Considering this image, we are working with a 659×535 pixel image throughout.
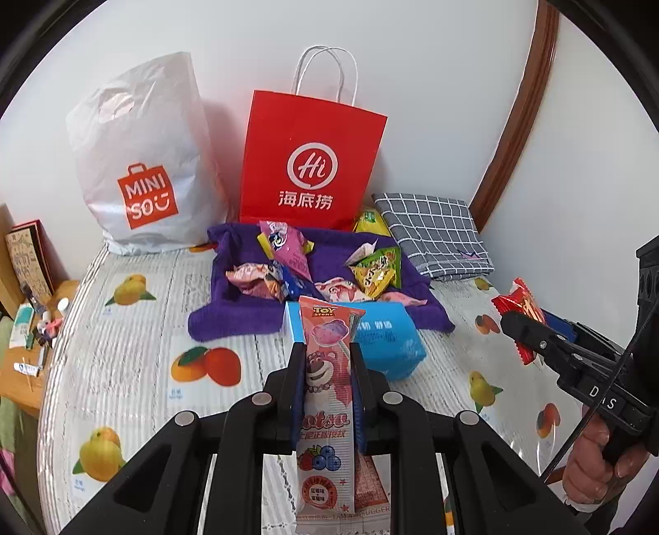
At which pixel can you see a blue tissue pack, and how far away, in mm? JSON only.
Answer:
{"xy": [391, 342], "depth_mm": 269}

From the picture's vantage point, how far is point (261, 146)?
34.0 centimetres

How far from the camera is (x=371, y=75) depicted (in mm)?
370

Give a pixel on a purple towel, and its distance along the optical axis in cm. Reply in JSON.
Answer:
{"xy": [242, 317], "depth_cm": 28.4}

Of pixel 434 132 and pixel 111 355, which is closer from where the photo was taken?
pixel 111 355

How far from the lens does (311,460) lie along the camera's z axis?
0.256 ft

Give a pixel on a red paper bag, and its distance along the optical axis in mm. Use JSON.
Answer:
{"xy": [313, 164], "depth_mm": 384}

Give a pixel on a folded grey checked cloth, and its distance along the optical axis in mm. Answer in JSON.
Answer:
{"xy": [436, 235], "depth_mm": 568}

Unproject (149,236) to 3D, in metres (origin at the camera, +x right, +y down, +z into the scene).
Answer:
(-0.283, -0.080, 0.333)

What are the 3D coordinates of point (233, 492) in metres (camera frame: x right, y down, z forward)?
(-0.020, 0.046, 0.039)

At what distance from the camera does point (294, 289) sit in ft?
1.033

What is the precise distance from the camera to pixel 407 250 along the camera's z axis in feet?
1.596

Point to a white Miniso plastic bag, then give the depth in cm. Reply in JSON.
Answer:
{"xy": [144, 164], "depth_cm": 25.7}

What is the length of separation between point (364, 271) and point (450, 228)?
0.372m

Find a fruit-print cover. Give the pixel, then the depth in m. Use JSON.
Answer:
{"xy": [135, 370], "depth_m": 0.218}

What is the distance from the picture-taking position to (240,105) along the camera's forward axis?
14.03 inches

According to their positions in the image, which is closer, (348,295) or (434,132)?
(348,295)

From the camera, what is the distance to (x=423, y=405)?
0.277 meters

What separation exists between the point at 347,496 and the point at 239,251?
1.318ft

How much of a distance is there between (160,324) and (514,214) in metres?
0.880

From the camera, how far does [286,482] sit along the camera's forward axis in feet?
0.592

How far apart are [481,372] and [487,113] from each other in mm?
656

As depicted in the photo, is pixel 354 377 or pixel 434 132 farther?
pixel 434 132
